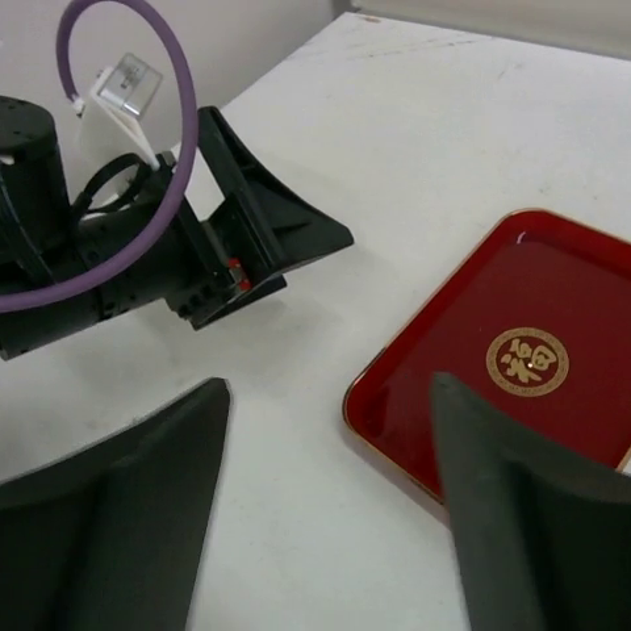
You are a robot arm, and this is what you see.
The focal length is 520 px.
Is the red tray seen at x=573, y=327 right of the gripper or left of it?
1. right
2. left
1
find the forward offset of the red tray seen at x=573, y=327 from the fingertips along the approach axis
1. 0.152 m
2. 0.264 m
1
